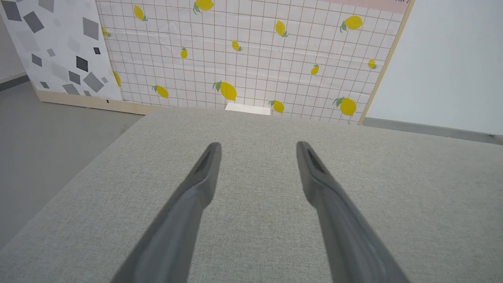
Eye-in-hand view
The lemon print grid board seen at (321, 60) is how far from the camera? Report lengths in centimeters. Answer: 81.6
